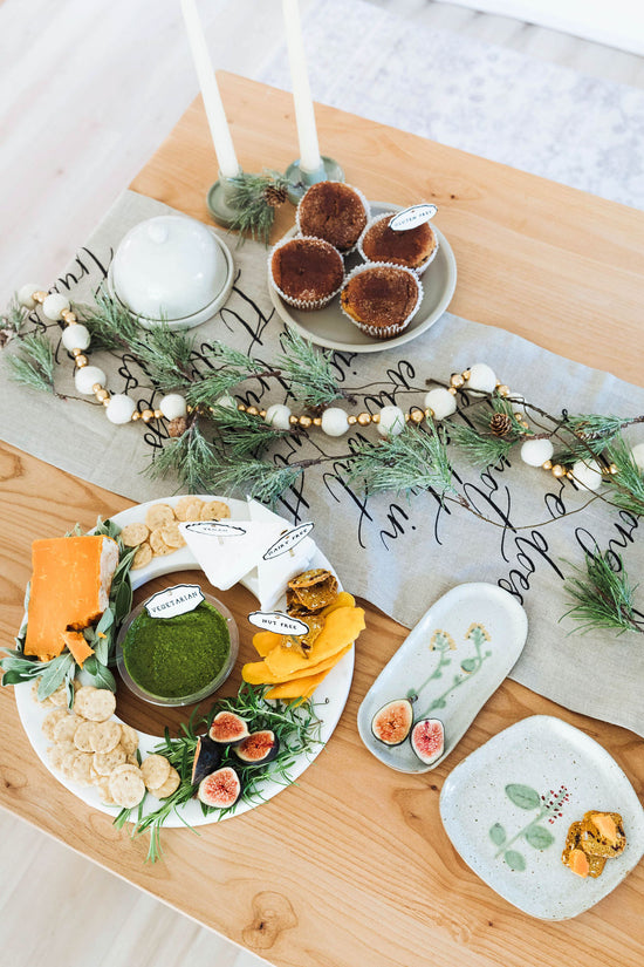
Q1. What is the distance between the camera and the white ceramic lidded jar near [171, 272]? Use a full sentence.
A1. The depth of the white ceramic lidded jar near [171, 272] is 1.051 metres.

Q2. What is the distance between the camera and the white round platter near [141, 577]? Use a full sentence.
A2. The depth of the white round platter near [141, 577] is 0.974 metres.

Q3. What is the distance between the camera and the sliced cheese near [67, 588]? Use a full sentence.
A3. The depth of the sliced cheese near [67, 588] is 0.920 metres.

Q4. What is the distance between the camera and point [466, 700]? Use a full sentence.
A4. The depth of point [466, 700] is 0.947 metres.

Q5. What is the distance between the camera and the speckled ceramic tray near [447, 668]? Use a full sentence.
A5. The depth of the speckled ceramic tray near [447, 668] is 0.962 metres.

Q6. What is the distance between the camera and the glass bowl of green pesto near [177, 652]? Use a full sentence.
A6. The depth of the glass bowl of green pesto near [177, 652] is 0.944 metres.

